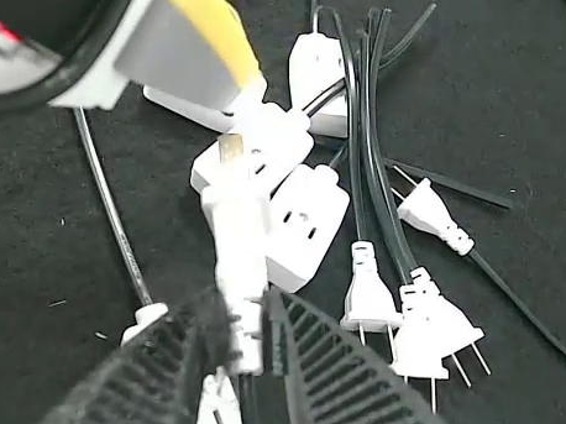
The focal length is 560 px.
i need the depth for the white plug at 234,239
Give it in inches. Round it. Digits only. 5
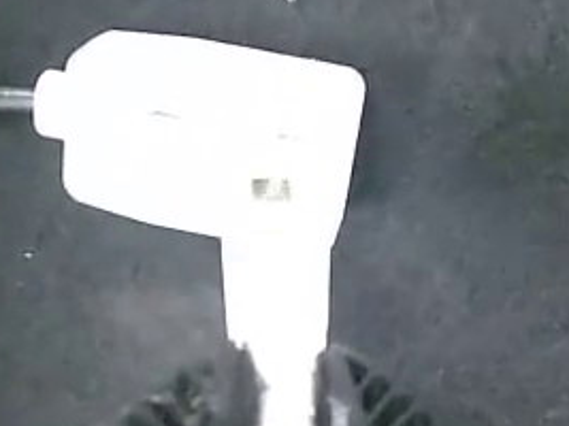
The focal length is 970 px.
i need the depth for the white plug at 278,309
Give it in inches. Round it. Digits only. 6
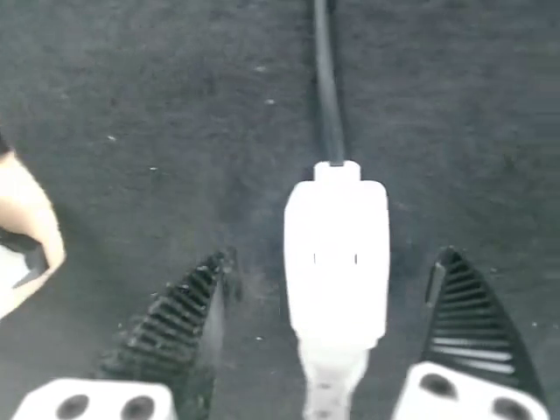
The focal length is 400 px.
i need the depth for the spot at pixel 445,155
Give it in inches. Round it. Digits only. 5
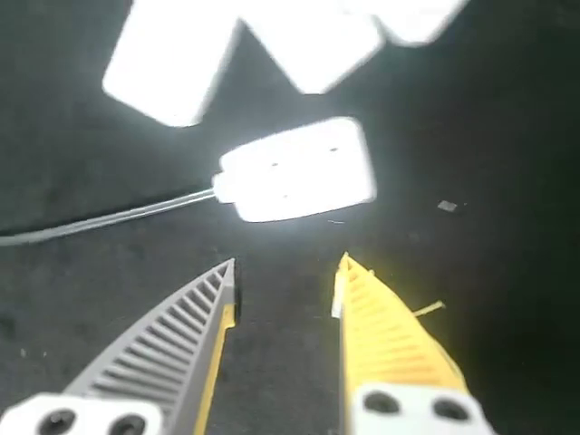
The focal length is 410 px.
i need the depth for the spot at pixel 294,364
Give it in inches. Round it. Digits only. 8
